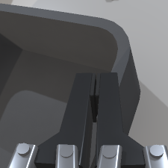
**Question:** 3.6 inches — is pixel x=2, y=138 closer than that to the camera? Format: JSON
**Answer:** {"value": false}

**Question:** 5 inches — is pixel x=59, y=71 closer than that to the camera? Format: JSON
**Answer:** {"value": false}

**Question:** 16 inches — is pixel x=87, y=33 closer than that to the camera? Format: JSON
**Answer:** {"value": true}

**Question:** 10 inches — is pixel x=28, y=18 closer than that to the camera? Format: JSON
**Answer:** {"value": true}

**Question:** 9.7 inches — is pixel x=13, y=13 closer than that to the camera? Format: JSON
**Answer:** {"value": true}

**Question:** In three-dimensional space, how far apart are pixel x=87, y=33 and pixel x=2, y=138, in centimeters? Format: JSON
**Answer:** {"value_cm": 13.1}

